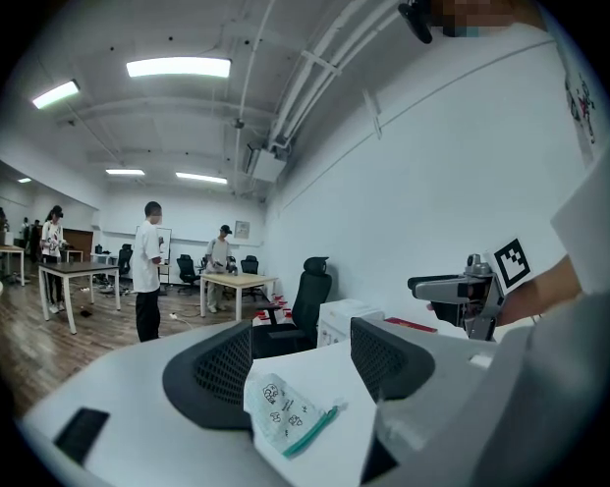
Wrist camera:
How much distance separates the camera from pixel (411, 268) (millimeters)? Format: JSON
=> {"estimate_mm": 725}
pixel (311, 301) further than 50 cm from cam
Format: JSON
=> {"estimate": true}
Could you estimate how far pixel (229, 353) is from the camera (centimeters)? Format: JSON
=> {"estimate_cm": 6.5}
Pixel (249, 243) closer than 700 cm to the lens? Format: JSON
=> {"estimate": true}
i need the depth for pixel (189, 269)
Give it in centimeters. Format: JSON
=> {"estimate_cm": 366.9}
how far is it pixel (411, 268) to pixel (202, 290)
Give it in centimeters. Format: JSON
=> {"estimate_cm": 288.5}
